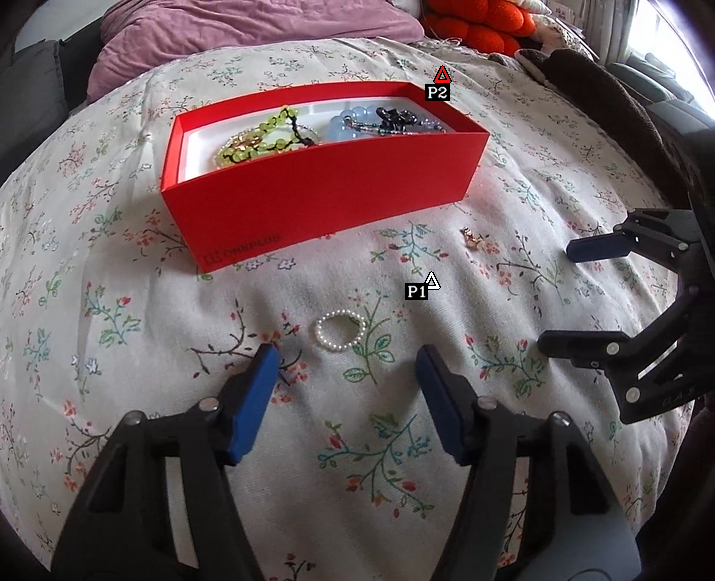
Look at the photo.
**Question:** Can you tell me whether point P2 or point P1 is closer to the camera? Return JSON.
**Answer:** {"answer": "point P1"}

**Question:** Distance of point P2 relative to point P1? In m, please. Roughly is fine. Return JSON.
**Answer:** {"answer_m": 0.38}

